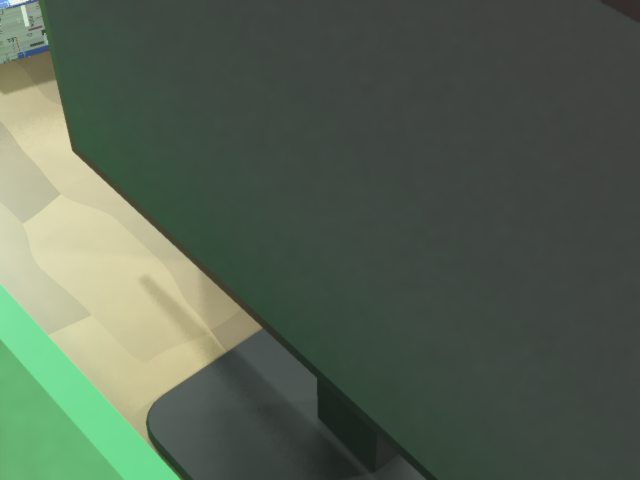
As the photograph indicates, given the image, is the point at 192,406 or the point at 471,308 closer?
the point at 471,308

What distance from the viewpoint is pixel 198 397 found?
2.479 ft

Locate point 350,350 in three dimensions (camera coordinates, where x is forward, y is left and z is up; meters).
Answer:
(0.632, -0.017, -0.061)

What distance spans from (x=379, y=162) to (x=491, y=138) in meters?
0.082

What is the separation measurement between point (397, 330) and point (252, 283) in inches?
5.53

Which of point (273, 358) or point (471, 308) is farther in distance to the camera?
point (273, 358)

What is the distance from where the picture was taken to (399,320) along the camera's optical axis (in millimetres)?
571

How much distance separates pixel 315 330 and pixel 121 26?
206 millimetres

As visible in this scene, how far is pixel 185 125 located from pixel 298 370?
0.203 meters

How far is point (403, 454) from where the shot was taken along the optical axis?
2.123 ft

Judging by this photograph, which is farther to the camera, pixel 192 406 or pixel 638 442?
pixel 192 406

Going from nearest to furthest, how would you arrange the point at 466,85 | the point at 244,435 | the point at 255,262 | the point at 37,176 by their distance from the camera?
the point at 466,85 < the point at 255,262 < the point at 244,435 < the point at 37,176

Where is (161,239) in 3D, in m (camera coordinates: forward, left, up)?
(0.868, 0.120, 0.000)

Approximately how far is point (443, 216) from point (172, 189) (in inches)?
10.50

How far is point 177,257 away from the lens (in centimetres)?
85.5

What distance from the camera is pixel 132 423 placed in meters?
0.754

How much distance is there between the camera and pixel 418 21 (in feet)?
1.442

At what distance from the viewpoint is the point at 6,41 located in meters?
1.001

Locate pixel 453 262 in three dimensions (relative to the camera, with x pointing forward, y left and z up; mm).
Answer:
(505, -59, -10)

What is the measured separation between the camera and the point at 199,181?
67.7 cm

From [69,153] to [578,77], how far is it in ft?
2.036

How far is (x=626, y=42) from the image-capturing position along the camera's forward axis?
0.363 meters

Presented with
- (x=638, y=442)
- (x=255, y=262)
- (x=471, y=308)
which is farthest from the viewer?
(x=255, y=262)
